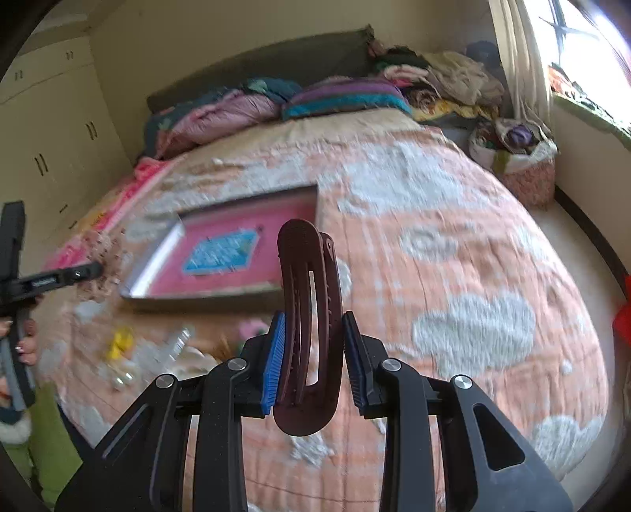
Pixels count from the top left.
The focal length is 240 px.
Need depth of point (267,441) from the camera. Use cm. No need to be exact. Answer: about 16cm
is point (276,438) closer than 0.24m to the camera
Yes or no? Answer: yes
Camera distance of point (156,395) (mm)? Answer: about 53mm
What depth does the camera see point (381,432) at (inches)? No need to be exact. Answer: about 6in
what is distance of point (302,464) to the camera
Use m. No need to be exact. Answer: about 0.14m
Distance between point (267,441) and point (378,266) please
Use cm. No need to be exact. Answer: about 22cm
